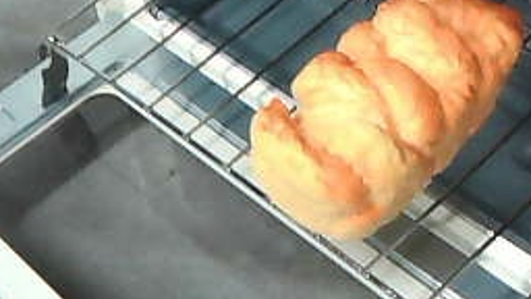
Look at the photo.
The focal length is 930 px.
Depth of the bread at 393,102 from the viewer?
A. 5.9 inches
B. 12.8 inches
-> B.
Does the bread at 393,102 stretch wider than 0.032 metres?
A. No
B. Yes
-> B.
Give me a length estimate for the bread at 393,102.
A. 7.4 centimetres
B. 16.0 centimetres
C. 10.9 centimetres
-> C.
